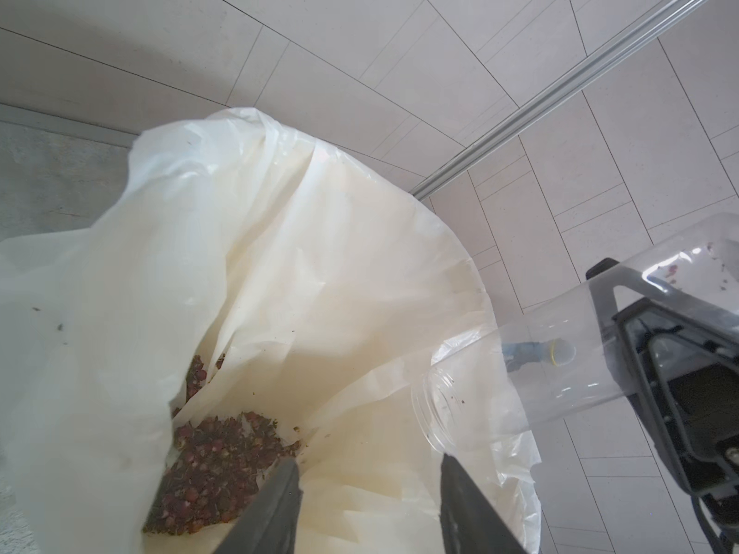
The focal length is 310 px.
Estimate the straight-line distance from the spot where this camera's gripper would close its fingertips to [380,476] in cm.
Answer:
22.0

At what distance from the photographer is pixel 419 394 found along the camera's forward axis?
0.877 ft

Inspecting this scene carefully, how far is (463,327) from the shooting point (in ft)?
0.870

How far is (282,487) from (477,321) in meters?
0.221

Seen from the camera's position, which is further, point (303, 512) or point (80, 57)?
point (80, 57)

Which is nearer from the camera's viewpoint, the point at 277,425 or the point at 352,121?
the point at 277,425

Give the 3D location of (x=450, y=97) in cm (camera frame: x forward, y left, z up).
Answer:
(57.2, -14.6, 30.1)

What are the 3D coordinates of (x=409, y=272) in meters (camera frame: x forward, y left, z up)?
(0.281, -0.036, 0.003)

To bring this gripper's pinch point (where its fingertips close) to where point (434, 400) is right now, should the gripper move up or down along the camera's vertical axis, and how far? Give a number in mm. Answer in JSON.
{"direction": "down", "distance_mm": 42}

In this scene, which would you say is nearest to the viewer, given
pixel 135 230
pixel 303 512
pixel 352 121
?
pixel 135 230

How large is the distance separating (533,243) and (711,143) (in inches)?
11.89

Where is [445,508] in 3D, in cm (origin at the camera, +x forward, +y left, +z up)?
(8.5, -2.1, -6.1)

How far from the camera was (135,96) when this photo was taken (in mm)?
406

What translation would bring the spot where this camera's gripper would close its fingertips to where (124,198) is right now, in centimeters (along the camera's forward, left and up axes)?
(1.8, 8.7, 8.0)

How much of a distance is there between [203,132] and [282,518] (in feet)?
0.436

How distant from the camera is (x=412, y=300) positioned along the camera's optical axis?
29.9 cm

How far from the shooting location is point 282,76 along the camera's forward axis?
1.453ft

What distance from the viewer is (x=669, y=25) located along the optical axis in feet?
1.778

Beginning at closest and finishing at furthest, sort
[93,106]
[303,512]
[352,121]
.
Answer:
1. [303,512]
2. [93,106]
3. [352,121]

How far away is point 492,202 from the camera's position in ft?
2.515

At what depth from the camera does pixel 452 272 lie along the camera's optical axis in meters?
0.281

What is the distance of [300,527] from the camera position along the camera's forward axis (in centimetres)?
24.4

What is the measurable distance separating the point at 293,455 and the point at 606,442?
0.657m

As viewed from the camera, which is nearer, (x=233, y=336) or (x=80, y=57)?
(x=233, y=336)

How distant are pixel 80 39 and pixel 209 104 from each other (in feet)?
0.441

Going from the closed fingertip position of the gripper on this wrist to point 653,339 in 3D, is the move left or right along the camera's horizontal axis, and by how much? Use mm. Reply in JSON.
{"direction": "right", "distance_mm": 138}

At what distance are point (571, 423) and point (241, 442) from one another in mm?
695
